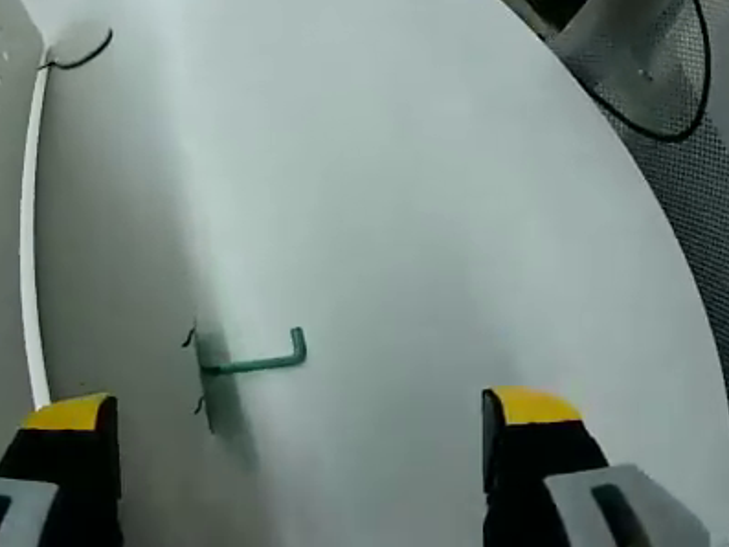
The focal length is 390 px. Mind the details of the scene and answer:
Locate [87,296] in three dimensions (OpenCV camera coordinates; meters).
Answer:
(-0.124, 0.015, 0.145)

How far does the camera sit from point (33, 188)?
0.506 ft

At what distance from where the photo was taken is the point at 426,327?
160mm

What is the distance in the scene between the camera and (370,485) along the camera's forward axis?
139 mm

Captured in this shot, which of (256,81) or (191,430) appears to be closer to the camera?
(191,430)

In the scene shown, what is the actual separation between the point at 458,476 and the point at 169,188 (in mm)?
184

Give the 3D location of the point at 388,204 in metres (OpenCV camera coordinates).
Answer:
(0.011, -0.031, 0.175)

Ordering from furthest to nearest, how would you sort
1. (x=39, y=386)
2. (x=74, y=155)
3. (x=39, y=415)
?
1. (x=74, y=155)
2. (x=39, y=386)
3. (x=39, y=415)

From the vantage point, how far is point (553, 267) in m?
0.175

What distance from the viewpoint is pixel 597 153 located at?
202mm

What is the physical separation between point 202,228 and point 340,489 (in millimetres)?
126

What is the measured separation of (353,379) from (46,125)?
0.232 metres

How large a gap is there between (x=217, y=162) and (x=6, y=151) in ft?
0.399

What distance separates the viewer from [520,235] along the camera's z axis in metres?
0.178

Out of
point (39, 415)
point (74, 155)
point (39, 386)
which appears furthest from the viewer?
point (74, 155)

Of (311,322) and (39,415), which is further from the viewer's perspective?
(311,322)

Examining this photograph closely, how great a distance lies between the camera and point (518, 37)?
0.229 m

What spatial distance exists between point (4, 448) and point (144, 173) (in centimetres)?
14.7

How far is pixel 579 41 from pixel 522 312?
20.3 cm

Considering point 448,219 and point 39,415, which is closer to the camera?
point 39,415

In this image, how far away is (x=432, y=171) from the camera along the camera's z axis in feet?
0.601

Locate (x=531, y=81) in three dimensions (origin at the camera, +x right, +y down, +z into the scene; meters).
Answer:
(0.114, -0.117, 0.214)

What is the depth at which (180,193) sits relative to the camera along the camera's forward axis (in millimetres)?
165
